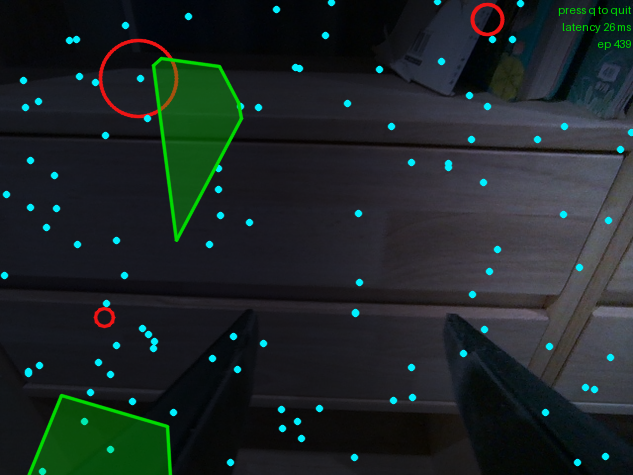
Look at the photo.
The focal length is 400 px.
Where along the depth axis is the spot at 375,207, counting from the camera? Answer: ~30.6 cm
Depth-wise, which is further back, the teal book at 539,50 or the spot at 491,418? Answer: The teal book at 539,50
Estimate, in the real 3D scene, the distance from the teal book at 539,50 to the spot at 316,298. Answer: ~27.3 cm
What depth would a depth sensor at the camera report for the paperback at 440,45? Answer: ~34.4 cm
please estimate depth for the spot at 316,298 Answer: ~37.2 cm
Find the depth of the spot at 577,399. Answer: ~44.0 cm
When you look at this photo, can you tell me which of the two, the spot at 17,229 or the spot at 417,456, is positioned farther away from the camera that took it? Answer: The spot at 417,456
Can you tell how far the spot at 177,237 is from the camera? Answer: ~32.8 cm
